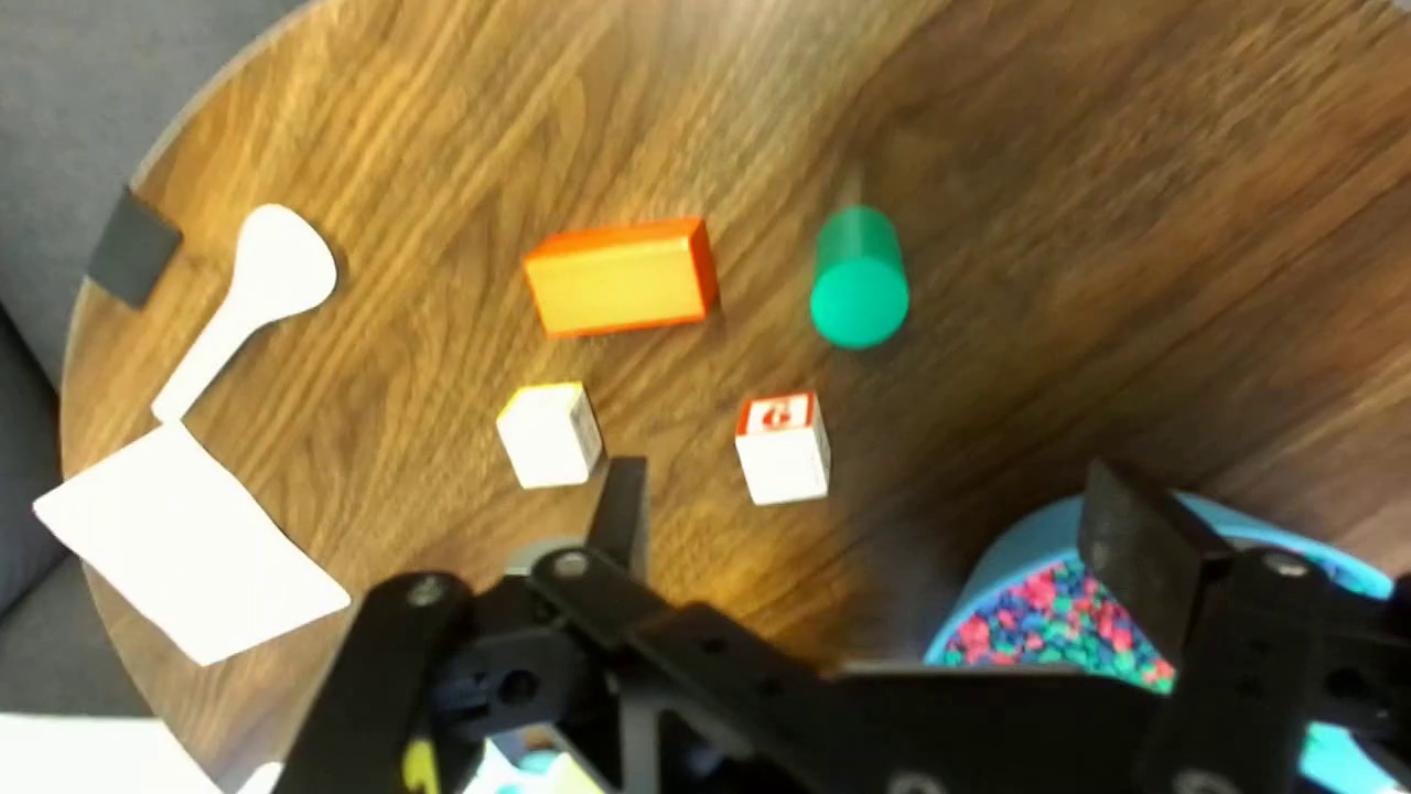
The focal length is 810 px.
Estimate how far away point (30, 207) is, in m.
1.155
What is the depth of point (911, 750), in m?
0.073
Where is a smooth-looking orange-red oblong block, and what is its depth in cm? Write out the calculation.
Location: (617, 283)
Edges: (530, 289), (714, 266)
Span in the image = sqrt((714 - 530)**2 + (289 - 266)**2) = 185 px
True span ~ 6.5 cm
Distance from the camera = focal length * true span / span in the image = 810 * 6.5 / 185 = 28.5 cm
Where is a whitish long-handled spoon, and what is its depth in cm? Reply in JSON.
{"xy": [281, 266], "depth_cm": 31.8}
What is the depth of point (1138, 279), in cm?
28.2
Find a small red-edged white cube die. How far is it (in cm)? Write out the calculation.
Location: (783, 458)
Edges: (773, 396), (791, 502)
Span in the image = sqrt((791 - 773)**2 + (502 - 396)**2) = 108 px
True span ~ 4.2 cm
Distance from the camera = focal length * true span / span in the image = 810 * 4.2 / 108 = 31.5 cm
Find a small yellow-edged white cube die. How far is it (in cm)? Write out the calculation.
Location: (550, 438)
Edges: (534, 385), (564, 485)
Span in the image = sqrt((564 - 534)**2 + (485 - 385)**2) = 104 px
True span ~ 4.4 cm
Distance from the camera = focal length * true span / span in the image = 810 * 4.4 / 104 = 34.3 cm
